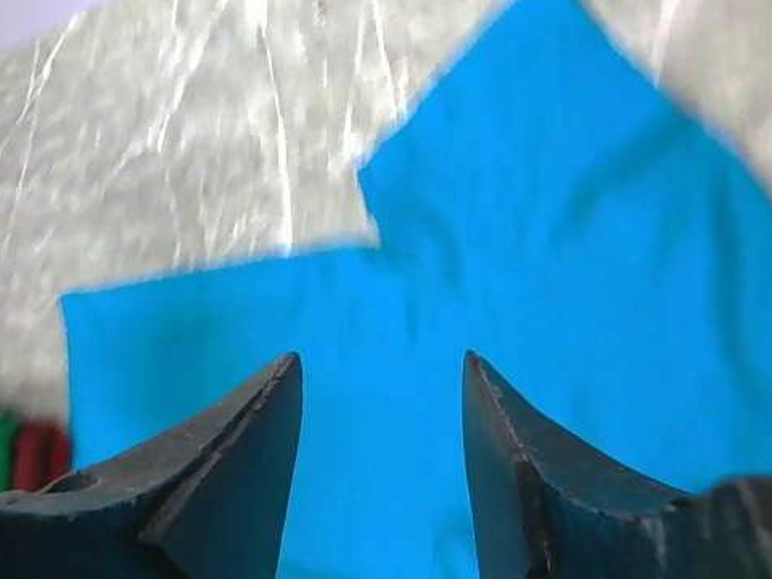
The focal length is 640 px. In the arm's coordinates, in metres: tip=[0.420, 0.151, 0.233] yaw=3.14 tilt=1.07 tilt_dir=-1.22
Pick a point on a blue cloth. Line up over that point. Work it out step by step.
Blue cloth: at (573, 234)
Going straight down, the gripper lands at: (620, 359)
Error right in the picture ≈ -0.023 m
Error up in the picture ≈ 0.069 m
Picture right, in the arm's axes = (cos(yaw), sin(yaw)) = (cos(3.14), sin(3.14)) = (-1.000, 0.002)
Picture up, in the arm's axes = (-sin(yaw), cos(yaw)) = (-0.002, -1.000)
Move = error right × picture right + error up × picture up = -0.023 × (-1.000, 0.002) + 0.069 × (-0.002, -1.000) = (0.023, -0.069) m
Goal = tip + move = (0.420, 0.151) + (0.023, -0.069) = (0.443, 0.082) m
Distance to move = √(0.023² + (-0.069)²) = 0.073 m
Lined up to begin with (within 0.02 m)? 0.073 ≥ 0.02, so no
